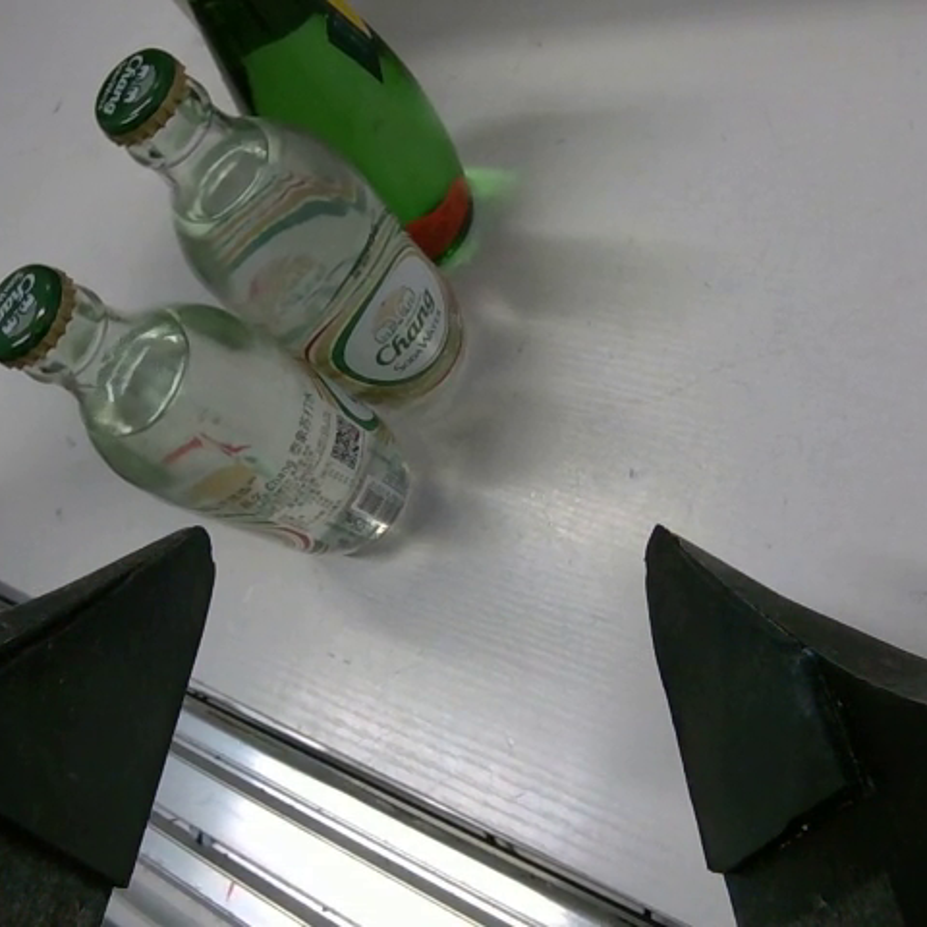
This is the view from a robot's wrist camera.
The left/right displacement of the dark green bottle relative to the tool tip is 5 centimeters left.
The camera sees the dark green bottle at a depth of 25 centimeters.
